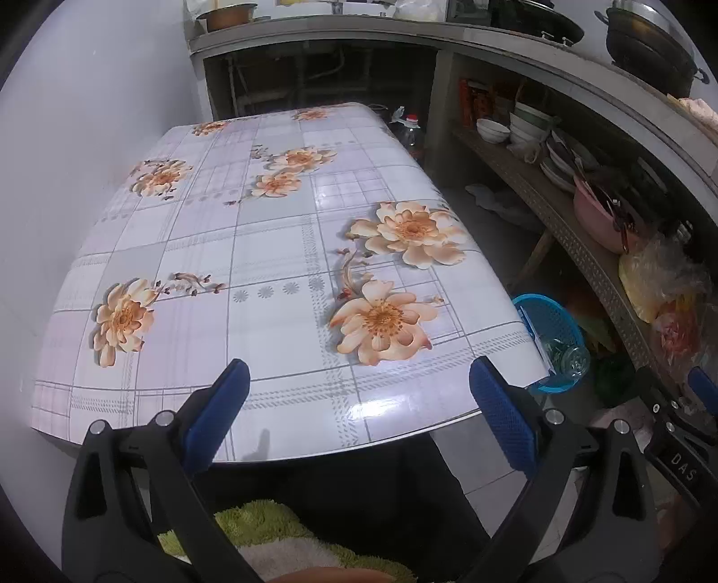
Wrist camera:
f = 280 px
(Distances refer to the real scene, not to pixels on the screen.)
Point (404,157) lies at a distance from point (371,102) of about 113.3 cm.
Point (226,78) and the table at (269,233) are 139.9 cm apart.
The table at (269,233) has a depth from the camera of 29.3 cm.
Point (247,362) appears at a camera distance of 20.1 cm.
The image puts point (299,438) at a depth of 16.7 cm.
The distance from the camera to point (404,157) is 42.6 cm.
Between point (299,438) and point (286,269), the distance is 15.7 cm.
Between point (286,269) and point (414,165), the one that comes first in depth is point (286,269).
